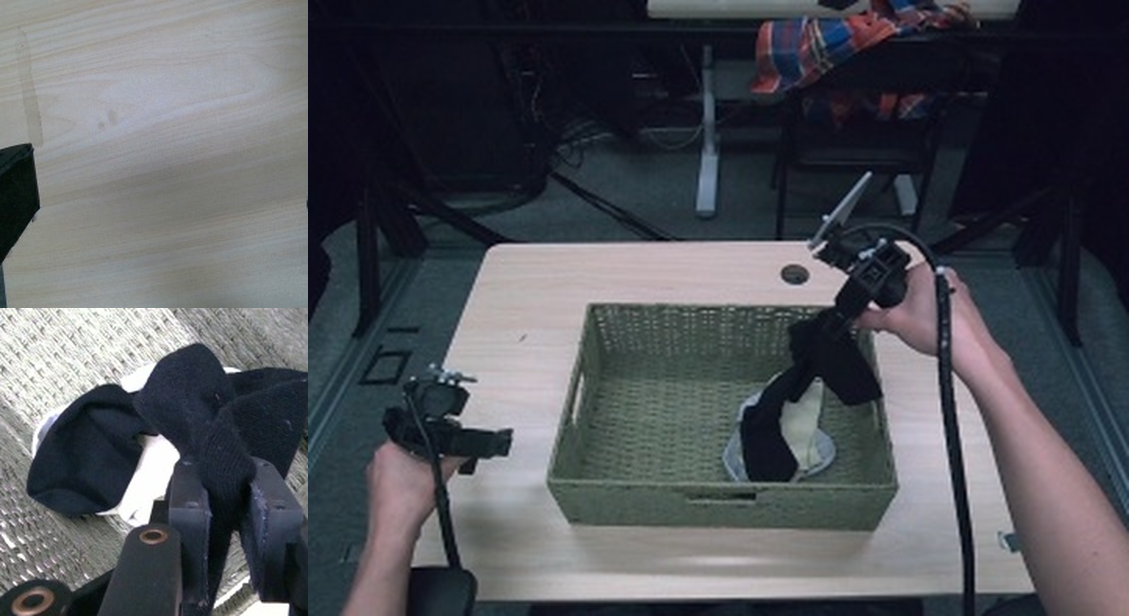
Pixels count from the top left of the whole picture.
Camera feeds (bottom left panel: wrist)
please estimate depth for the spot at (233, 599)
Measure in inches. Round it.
8 inches

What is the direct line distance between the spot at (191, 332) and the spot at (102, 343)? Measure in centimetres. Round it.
8 centimetres

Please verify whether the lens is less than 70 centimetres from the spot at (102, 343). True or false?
True

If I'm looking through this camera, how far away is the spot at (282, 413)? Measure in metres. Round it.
0.12 metres

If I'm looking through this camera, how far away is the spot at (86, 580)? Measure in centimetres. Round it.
30 centimetres

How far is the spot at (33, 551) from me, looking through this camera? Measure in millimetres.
275 millimetres

